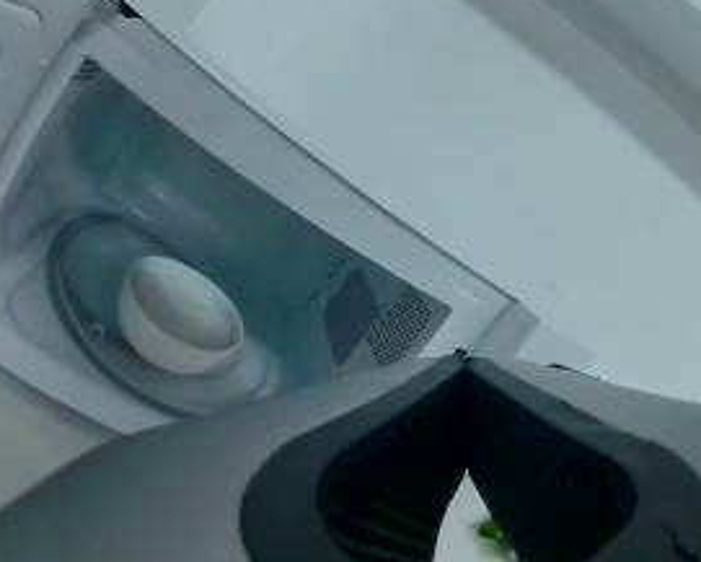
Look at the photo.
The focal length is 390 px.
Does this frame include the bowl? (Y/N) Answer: Y
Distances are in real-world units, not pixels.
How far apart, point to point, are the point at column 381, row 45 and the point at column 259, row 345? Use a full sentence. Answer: As the crow flies, the point at column 381, row 45 to the point at column 259, row 345 is 43.0 cm.
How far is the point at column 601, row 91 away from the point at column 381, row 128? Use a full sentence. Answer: From the point at column 601, row 91 to the point at column 381, row 128 it is 35.6 cm.
